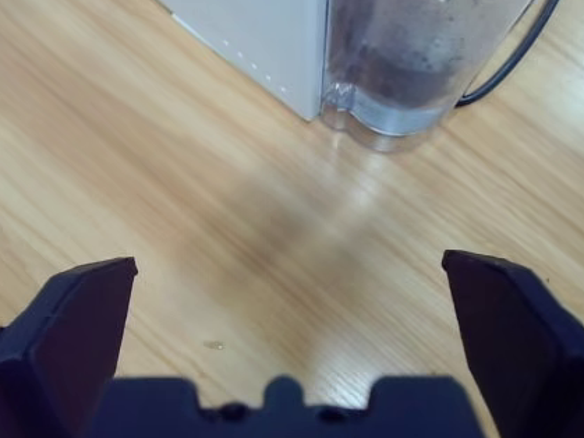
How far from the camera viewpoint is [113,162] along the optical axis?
28.8 cm

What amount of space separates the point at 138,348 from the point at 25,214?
122 mm

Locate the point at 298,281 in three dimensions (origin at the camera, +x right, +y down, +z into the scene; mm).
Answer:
(5, 40, 266)

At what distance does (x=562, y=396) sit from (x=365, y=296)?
18.9 centimetres

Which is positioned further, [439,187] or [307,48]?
[439,187]

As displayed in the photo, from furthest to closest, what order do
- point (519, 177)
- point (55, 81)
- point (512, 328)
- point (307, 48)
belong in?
point (55, 81) > point (519, 177) > point (307, 48) > point (512, 328)

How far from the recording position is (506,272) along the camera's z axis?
9.4 cm

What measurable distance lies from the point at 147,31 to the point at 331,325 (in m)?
0.241

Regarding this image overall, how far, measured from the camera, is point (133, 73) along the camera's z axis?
303 millimetres

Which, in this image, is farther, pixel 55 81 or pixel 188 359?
pixel 55 81

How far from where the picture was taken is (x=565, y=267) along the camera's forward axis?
26.2cm

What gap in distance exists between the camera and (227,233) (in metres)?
0.274

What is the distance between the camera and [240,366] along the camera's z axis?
0.254 metres

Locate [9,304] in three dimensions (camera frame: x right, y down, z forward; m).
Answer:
(-0.189, 0.057, 0.267)

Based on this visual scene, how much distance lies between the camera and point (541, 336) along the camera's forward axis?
7.8 cm

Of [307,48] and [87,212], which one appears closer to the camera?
[307,48]

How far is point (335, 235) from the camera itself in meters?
0.272

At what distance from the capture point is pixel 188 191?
282mm

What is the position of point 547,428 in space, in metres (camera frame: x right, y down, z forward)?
(0.050, 0.041, 0.077)

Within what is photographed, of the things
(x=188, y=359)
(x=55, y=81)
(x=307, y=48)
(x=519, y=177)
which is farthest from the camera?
(x=55, y=81)

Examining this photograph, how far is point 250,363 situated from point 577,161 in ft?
0.813

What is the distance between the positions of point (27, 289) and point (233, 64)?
0.675 feet

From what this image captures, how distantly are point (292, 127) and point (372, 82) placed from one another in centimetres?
8.1
